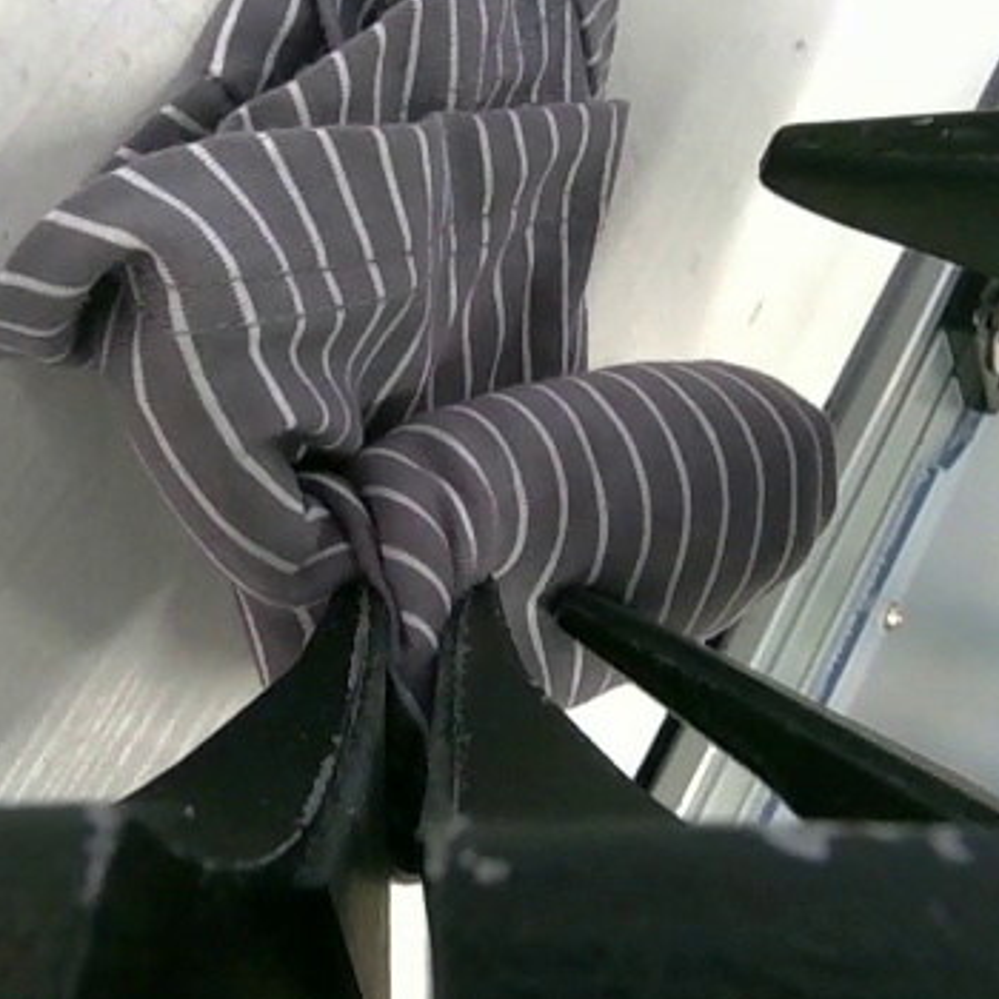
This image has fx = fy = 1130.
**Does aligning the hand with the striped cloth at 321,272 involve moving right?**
no

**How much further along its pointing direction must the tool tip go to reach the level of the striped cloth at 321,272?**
12 mm

